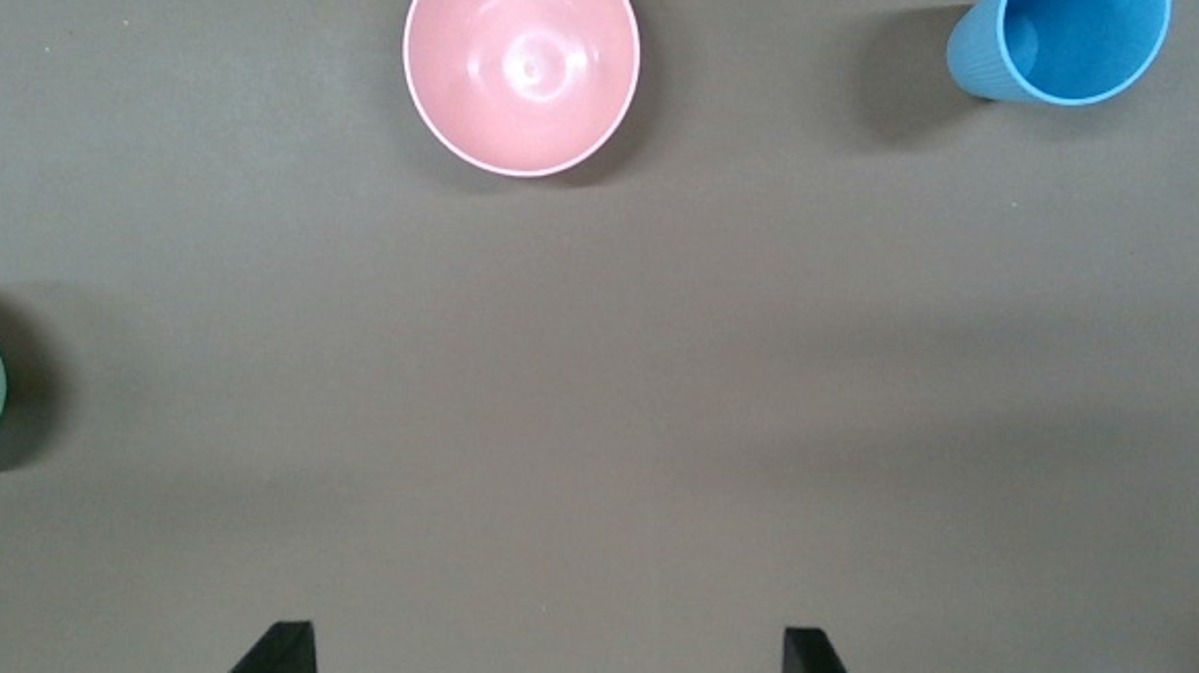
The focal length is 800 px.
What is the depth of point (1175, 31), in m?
0.48
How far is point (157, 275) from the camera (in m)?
0.55
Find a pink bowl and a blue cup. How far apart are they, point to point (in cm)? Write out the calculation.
Pink bowl: at (519, 40), depth ≈ 48.9 cm
Blue cup: at (1070, 29), depth ≈ 45.2 cm
Offset in the image plane ≈ 31.9 cm
Depth offset = 48.9 - 45.2 = 3.7 cm
Straight-line distance = √(offset in the image plane² + depth offset²) = √(31.9² + 3.7²) = 32.1 cm
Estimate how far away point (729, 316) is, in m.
0.53
